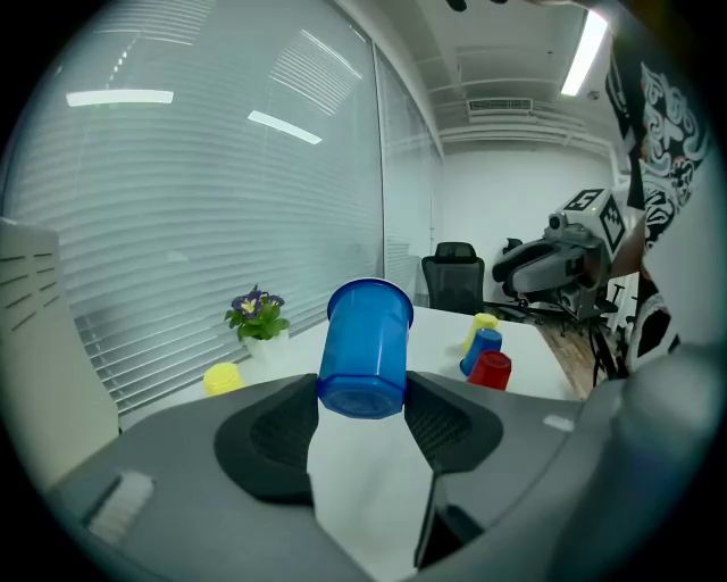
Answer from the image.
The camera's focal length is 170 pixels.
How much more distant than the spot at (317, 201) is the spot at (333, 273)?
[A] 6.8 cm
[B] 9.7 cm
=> [B]
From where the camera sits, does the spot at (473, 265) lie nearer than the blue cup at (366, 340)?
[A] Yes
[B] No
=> [B]
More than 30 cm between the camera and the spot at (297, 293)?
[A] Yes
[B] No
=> [A]
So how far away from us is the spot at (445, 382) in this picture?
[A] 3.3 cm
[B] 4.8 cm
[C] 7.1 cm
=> [C]
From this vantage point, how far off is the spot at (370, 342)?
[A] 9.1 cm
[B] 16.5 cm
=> [A]
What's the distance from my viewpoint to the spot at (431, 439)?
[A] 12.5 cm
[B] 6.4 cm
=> [B]
